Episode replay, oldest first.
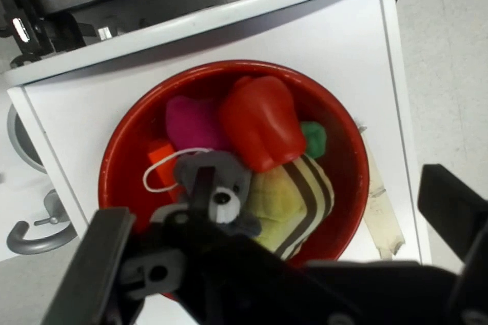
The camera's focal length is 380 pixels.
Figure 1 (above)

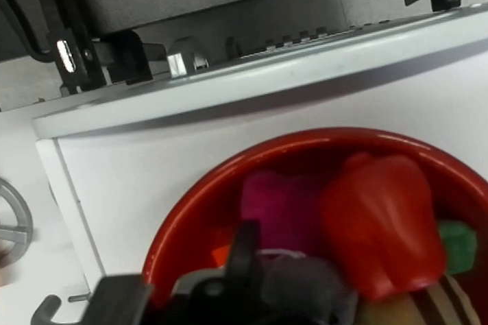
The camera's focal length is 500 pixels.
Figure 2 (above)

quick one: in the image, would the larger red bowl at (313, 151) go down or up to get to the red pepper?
down
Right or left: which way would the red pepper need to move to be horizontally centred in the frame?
left
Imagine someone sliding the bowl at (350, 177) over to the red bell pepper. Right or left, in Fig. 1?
left
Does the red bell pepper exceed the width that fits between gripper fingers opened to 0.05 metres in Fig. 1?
nope
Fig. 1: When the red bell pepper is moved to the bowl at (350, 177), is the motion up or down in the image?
down
